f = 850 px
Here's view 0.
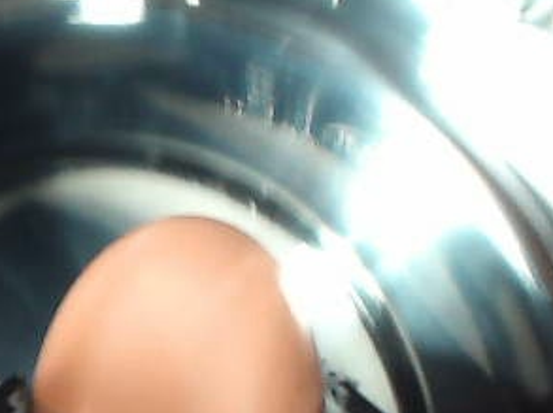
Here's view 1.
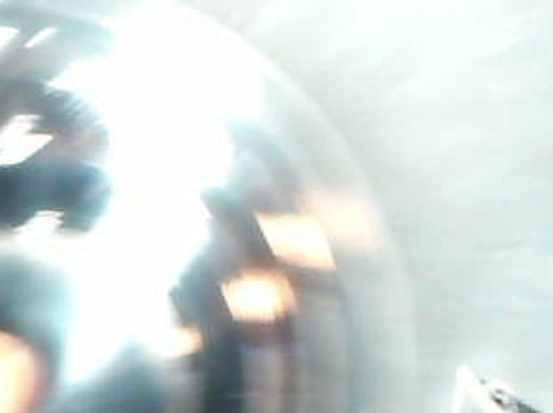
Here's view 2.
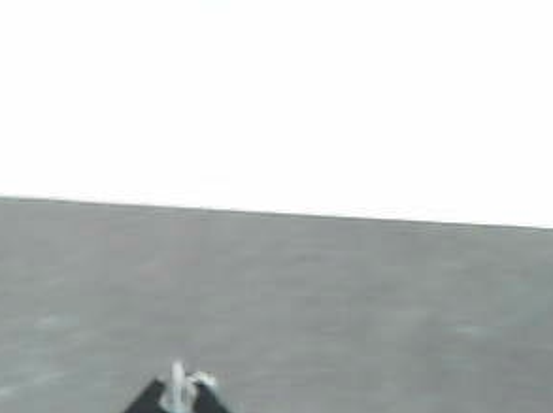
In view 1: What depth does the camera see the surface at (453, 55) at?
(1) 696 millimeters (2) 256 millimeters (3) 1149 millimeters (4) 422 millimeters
4
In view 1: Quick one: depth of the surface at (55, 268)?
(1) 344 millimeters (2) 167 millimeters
1
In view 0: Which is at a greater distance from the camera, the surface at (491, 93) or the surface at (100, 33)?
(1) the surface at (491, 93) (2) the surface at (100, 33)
2
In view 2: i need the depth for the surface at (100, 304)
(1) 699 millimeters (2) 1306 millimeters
1
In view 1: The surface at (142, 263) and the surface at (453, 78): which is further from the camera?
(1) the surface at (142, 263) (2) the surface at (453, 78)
2
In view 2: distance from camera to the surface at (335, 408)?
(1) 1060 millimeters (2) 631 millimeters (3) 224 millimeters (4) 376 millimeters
2
